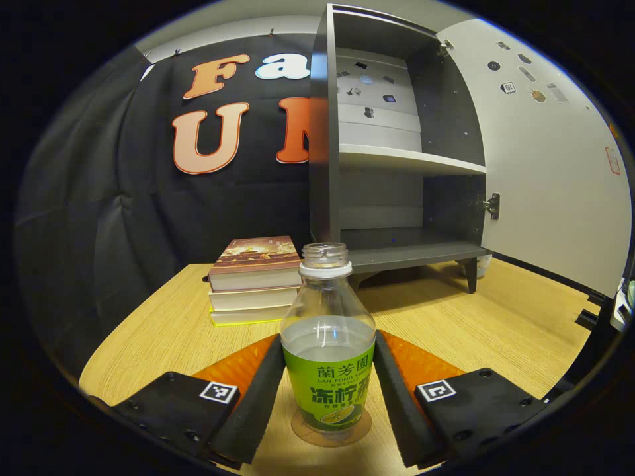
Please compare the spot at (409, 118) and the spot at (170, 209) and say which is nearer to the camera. spot at (409, 118)
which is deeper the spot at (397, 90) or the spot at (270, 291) spot at (397, 90)
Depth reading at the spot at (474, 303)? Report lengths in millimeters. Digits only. 358
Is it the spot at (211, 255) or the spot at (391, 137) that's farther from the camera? spot at (211, 255)
